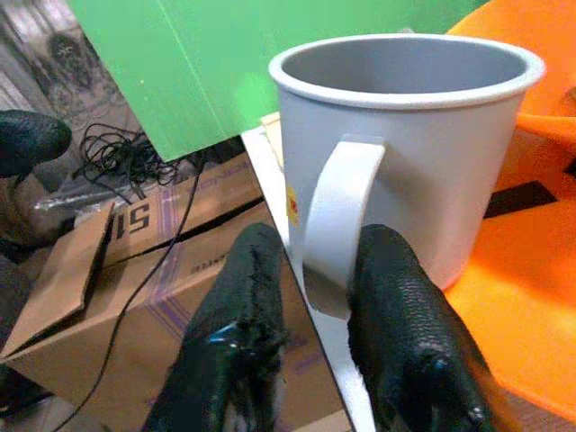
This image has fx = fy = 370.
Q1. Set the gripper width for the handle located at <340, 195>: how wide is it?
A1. I'd put it at 0.5 in.

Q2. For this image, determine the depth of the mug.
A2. I'd estimate 3.8 in.

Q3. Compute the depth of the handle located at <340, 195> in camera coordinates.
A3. Roughly 3.2 in from the viewpoint.

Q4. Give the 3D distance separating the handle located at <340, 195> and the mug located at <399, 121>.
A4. Best guess: 1.2 in.

